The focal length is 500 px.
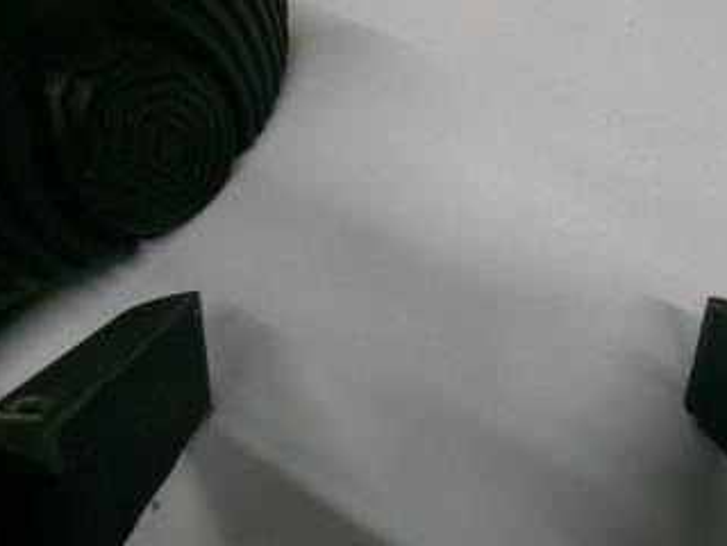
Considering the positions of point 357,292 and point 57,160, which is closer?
point 57,160

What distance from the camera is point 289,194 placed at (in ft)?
0.40

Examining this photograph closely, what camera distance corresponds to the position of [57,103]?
0.268ft

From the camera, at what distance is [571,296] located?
0.343 feet

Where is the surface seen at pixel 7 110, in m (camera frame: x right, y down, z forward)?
(-0.053, -0.024, 0.077)

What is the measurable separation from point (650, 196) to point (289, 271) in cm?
8.8

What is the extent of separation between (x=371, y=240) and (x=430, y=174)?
24 millimetres

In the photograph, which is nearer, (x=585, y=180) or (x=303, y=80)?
(x=585, y=180)

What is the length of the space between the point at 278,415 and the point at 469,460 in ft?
0.12

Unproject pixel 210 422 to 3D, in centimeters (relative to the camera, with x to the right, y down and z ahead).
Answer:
(-2.9, 2.9, 9.7)

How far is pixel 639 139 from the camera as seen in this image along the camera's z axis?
12.3 centimetres

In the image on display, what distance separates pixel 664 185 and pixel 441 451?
84mm

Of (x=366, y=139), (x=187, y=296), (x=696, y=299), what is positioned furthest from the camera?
(x=366, y=139)

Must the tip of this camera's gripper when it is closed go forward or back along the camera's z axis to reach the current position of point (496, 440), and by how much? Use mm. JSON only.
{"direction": "back", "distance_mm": 19}

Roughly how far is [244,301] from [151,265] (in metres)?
0.02

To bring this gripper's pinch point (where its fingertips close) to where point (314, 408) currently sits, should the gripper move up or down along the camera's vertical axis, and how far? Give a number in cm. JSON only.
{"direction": "down", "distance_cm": 2.0}

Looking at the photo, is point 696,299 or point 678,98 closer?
point 696,299

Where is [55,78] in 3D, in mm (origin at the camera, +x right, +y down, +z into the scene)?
(-48, -30, 80)

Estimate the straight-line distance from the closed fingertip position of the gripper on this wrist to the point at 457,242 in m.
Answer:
0.01

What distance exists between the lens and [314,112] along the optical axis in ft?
0.44

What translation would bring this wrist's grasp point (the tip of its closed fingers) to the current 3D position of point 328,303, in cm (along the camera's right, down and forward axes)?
(-2.4, 0.0, -0.4)

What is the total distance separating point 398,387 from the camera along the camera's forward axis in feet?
0.32

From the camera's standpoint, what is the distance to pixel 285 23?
138 millimetres

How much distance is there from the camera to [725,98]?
12.7cm

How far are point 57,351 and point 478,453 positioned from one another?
8.0cm

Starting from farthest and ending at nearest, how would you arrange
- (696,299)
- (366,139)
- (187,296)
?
1. (366,139)
2. (696,299)
3. (187,296)

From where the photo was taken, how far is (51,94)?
81 millimetres
